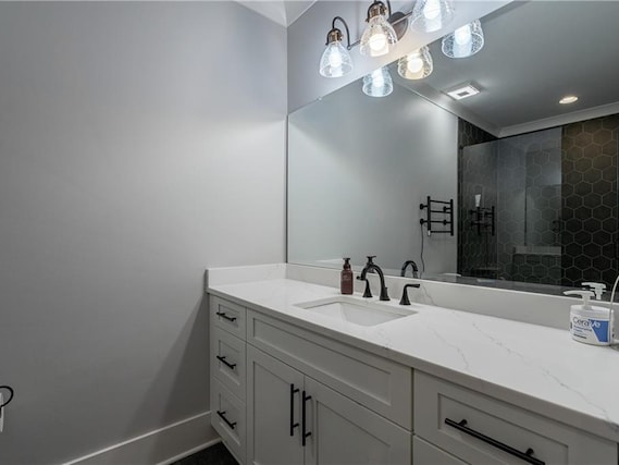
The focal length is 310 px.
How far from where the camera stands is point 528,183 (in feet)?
3.42

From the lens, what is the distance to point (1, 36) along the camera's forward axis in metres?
1.24

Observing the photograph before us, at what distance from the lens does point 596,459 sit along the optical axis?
1.67 feet

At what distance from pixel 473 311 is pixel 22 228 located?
1.77 metres

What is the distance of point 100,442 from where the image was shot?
1.44 metres

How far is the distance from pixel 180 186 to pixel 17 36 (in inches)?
32.0

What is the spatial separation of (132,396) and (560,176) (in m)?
1.97

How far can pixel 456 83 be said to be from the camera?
1.29 m

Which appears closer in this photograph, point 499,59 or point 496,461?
point 496,461

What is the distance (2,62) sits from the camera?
1.24 metres

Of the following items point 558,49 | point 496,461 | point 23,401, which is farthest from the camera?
point 23,401

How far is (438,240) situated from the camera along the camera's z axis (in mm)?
1348

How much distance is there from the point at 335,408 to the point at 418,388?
12.6 inches

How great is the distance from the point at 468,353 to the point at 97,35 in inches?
74.9

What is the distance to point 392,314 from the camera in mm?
1274

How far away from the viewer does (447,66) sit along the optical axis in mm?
1302

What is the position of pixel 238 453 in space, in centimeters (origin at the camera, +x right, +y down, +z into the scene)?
(-32, 101, 144)

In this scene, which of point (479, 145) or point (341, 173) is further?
point (341, 173)

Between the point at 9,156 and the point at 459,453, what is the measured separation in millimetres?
1772

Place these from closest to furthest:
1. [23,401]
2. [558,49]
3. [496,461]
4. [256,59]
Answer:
[496,461] < [558,49] < [23,401] < [256,59]

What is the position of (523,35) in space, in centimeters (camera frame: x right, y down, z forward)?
(75, -69, 108)

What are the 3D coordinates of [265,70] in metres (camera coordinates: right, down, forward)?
(-0.27, -1.02, 1.99)

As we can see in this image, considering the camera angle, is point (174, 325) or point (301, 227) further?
point (301, 227)
